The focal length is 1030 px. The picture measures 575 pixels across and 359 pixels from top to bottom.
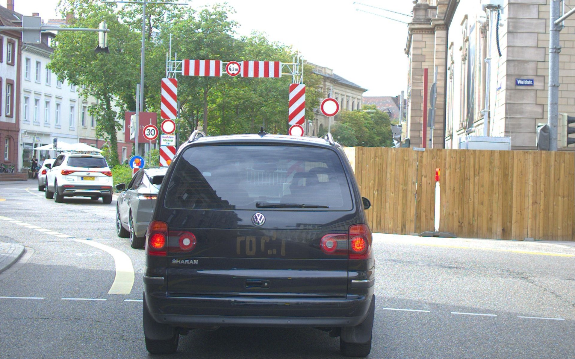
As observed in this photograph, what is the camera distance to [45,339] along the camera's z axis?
28.5 feet

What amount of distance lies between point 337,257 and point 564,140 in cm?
2027

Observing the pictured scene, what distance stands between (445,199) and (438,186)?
1.44 feet

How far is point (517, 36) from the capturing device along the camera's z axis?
28.0 m

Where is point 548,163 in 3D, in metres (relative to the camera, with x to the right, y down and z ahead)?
(5.87, -0.27, 22.90)

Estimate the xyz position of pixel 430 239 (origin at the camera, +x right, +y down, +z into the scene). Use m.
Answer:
(3.04, 1.33, 21.55)

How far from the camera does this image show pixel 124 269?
48.0 feet

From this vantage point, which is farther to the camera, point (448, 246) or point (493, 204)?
point (493, 204)

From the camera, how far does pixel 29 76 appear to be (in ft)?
256

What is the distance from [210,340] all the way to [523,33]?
73.7 ft

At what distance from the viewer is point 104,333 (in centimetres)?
901

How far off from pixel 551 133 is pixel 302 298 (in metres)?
20.2

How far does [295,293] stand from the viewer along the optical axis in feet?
23.0

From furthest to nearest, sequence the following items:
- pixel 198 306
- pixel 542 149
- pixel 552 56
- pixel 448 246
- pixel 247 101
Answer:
pixel 247 101, pixel 552 56, pixel 542 149, pixel 448 246, pixel 198 306

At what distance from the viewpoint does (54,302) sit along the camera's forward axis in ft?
35.8

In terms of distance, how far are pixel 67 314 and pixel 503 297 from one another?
5394mm

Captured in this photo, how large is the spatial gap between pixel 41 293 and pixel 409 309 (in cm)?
421

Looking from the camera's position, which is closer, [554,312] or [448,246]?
[554,312]

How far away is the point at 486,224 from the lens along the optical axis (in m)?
23.1

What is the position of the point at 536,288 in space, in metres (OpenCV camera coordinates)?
(3.37, 1.50, 13.81)

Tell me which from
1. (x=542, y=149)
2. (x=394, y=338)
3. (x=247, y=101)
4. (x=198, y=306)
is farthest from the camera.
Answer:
(x=247, y=101)

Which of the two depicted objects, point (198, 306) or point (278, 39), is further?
point (278, 39)

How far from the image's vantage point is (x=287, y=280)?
22.8ft
